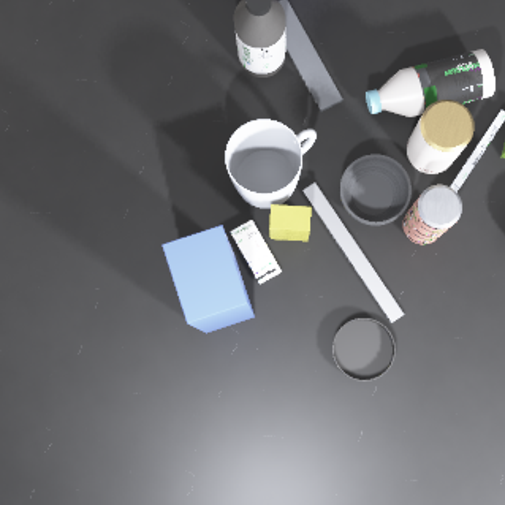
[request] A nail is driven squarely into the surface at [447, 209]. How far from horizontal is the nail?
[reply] 90°
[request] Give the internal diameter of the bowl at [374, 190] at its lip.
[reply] 0.086 meters
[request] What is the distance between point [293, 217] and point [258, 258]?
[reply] 0.095 meters
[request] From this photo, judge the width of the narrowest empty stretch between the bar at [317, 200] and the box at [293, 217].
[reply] 0.013 meters
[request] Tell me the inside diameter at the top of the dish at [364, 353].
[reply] 0.079 meters
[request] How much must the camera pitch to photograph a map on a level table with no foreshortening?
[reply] 8°
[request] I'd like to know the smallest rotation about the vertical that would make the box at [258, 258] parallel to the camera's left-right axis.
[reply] 61°
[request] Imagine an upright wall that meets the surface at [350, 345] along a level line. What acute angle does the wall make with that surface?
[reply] 90°
